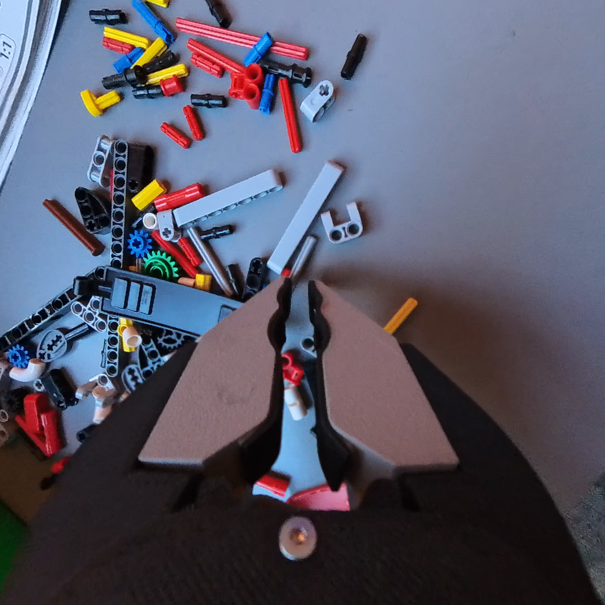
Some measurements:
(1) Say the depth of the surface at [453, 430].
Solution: That's 0.070 metres.
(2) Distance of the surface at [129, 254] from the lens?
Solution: Depth: 0.167 metres.
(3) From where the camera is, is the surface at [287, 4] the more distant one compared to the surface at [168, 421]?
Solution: yes
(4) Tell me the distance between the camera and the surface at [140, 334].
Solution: 0.165 metres, roughly.
